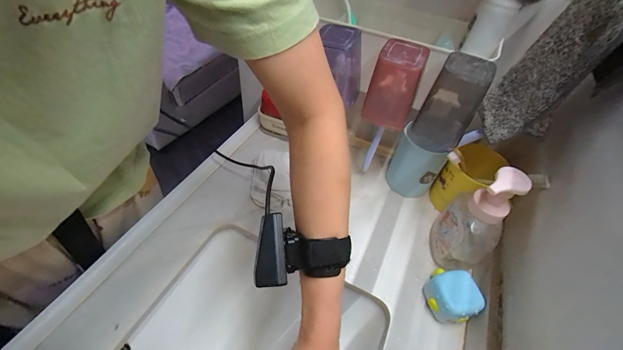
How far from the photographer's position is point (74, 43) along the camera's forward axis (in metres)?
0.172

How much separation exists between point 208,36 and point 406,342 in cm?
39.6

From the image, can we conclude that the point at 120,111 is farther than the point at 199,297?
No

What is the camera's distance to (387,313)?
374 mm

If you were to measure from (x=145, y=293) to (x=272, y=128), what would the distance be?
0.340 m

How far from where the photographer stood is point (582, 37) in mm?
263

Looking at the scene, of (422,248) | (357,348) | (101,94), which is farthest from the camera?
(422,248)

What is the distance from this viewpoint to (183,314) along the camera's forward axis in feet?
1.365

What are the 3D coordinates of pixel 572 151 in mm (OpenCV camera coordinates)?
(296, -26, 321)

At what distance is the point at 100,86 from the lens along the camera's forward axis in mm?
191

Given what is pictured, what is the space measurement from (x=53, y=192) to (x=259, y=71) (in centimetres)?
17.6

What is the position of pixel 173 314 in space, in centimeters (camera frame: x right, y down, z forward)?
(-19.7, 20.0, 40.9)

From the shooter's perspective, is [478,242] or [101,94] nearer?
[101,94]

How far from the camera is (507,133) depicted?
333mm

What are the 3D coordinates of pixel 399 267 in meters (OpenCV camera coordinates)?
(0.130, 0.137, 0.422)

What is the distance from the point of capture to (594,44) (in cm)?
25.2

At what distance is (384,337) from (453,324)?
0.301 feet

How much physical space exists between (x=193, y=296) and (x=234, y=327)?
8.2 centimetres

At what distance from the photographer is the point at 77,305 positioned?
0.345 meters

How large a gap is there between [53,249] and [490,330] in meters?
0.520

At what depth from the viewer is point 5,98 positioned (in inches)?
6.66

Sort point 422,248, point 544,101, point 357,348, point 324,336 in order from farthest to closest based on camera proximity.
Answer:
point 422,248
point 357,348
point 544,101
point 324,336

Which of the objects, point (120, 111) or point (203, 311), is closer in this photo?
point (120, 111)
